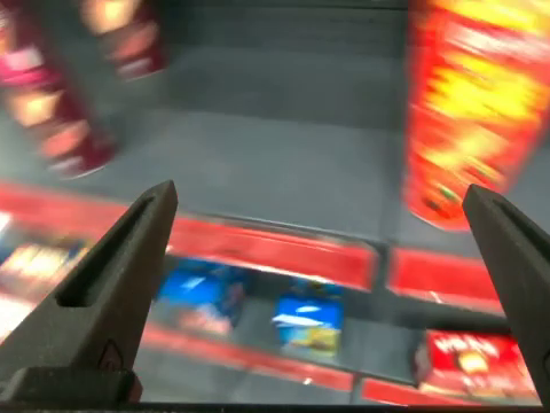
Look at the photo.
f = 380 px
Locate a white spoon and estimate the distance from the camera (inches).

Not in this picture.

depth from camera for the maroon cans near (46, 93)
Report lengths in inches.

Roughly 13.2 inches.

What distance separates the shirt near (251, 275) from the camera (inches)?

Shirt not found.

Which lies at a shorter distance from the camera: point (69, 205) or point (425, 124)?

Point (425, 124).

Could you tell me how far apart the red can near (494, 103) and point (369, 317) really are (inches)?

Roughly 20.0 inches.

